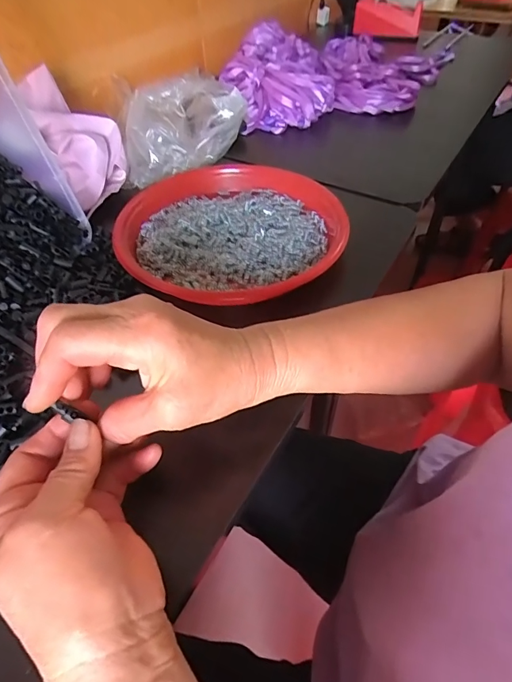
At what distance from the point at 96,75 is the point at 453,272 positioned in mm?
1493

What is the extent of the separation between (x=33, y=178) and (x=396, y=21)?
929mm

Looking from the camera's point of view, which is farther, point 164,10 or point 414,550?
point 164,10

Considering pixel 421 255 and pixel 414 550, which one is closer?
pixel 414 550

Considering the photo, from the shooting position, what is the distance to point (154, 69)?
28.05 inches

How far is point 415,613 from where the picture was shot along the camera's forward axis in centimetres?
24.5

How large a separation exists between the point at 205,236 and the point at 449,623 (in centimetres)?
38.0

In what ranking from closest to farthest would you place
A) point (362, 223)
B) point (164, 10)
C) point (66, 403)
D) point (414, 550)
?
point (66, 403) < point (414, 550) < point (362, 223) < point (164, 10)

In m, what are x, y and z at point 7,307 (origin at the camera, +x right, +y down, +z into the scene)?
(-0.211, -0.029, 0.354)

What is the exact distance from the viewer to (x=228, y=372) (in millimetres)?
237

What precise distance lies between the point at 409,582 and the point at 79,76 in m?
0.717

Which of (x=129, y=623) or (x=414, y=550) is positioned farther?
(x=414, y=550)

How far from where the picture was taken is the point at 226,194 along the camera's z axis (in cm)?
51.7

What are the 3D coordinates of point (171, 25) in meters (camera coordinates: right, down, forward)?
(-0.137, -0.514, 0.677)

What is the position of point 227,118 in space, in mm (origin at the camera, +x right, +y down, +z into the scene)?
(-36, -282, 528)

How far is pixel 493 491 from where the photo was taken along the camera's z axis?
0.226 m

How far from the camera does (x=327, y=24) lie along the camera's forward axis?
1.068 metres

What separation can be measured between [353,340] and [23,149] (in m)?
0.367

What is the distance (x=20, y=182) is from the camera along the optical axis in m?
0.399

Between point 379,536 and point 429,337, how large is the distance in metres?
0.185

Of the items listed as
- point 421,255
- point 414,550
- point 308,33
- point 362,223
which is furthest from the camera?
point 421,255

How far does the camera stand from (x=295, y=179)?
499mm

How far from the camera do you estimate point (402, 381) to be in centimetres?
31.3
